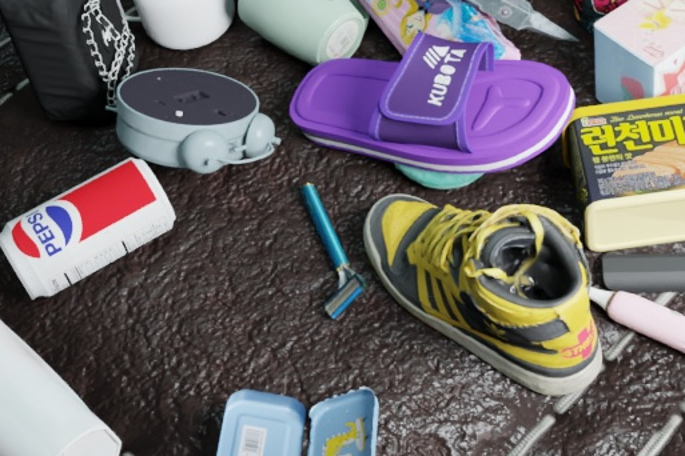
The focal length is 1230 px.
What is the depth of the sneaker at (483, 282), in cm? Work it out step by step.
Edge pixels: (367, 212), (603, 369)
Physical span across the line of sight: about 21.6 cm
Span in the image = sqrt((603 - 367)^2 + (369 - 212)^2) = 283 px
Depth = focal length * physical span / span in the image = 1230 * 21.6 / 283 = 93.9 cm
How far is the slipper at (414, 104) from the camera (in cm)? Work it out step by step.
Edge pixels: (300, 82), (566, 123)
Physical span across the line of sight: about 22.8 cm
Span in the image = sqrt((566 - 300)^2 + (123 - 82)^2) = 269 px
Depth = focal length * physical span / span in the image = 1230 * 22.8 / 269 = 104.3 cm
